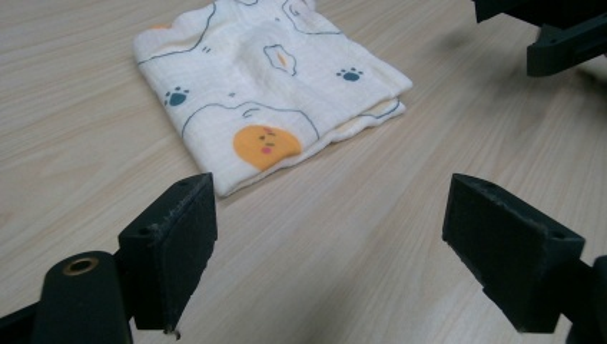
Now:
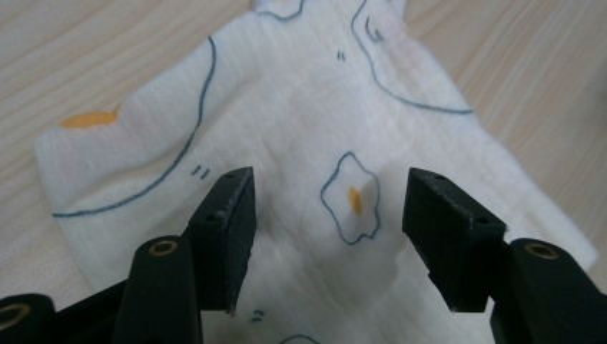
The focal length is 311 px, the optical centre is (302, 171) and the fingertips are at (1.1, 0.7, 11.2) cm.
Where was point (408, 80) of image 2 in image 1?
[311, 26]
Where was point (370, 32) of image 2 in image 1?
[292, 11]
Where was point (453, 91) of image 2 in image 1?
[332, 25]
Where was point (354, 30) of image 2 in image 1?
[284, 10]
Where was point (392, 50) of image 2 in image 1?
[304, 17]
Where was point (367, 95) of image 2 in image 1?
[291, 32]
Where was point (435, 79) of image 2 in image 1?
[324, 22]
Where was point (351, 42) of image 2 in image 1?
[282, 14]
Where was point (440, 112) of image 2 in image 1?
[326, 34]
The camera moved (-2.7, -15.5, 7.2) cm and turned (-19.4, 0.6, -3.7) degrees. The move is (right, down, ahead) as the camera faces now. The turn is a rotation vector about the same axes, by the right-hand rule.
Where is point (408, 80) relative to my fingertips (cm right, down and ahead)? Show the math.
Same point in image 1: (311, 26)
Lens distortion: small
Without the rotation = (311, 26) rotated by (19.4, -0.6, 3.7) degrees = (326, -132)
Shift in y = -132 - 80 = -212 px
Pixels from centre = -132 - 171 = -303 px
Depth = (focal length * move down - pixels from centre * move ahead) / shift = (311 * (-15.5) - (-303) * 7.2) / (-212) = (-4820.5 - (-2181.6)) / (-212) = -2638.9 / (-212) = 12.4 cm
Right of the camera = (x - centre x) * depth / focal length = (408 - 302) * 12.4 / 311 = 4.2 cm
Down from the camera = (y - centre y) * depth / focal length = (80 - 171) * 12.4 / 311 = -3.6 cm
From the fingertips = (right, down, depth) - fingertips = (4.2, -3.6, 12.4) - (1.1, 0.7, 11.2) = (3.1, -4.3, 1.2) cm
Between the fingers? no
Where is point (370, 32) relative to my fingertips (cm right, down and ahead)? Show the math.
Same point in image 1: (292, 11)
Lens distortion: small
Without the rotation = (292, 11) rotated by (19.4, -0.6, 3.7) degrees = (303, -159)
Shift in y = -159 - 32 = -191 px
Pixels from centre = -159 - 171 = -330 px
Depth = (focal length * move down - pixels from centre * move ahead) / shift = (311 * (-15.5) - (-330) * 7.2) / (-191) = (-4820.5 - (-2376)) / (-191) = -2444.5 / (-191) = 12.8 cm
Right of the camera = (x - centre x) * depth / focal length = (370 - 302) * 12.8 / 311 = 2.8 cm
Down from the camera = (y - centre y) * depth / focal length = (32 - 171) * 12.8 / 311 = -5.7 cm
From the fingertips = (right, down, depth) - fingertips = (2.8, -5.7, 12.8) - (1.1, 0.7, 11.2) = (1.7, -6.4, 1.6) cm
Between the fingers? no
